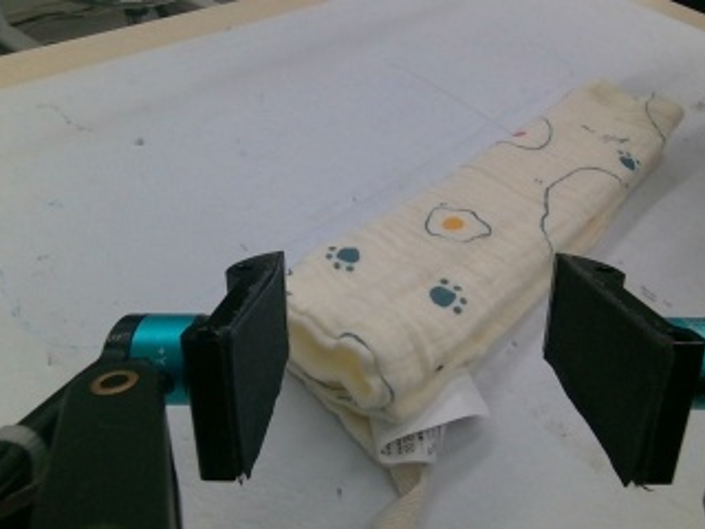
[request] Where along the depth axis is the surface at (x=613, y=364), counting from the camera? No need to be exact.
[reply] ~8 cm
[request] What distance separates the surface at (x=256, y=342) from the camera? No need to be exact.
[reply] ~8 cm
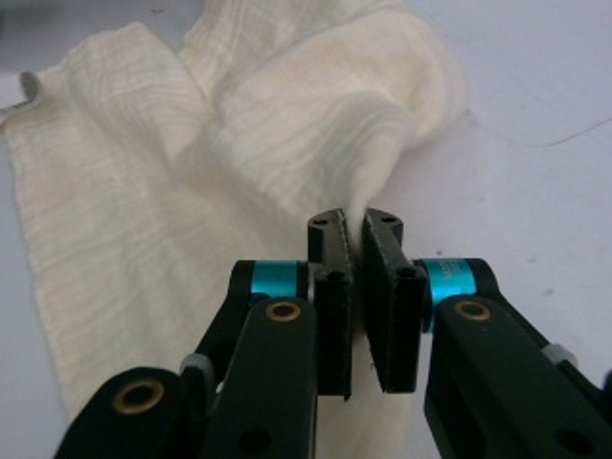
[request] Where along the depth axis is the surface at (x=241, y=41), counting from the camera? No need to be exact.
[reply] ~23 cm
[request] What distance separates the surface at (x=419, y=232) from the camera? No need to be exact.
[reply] ~18 cm
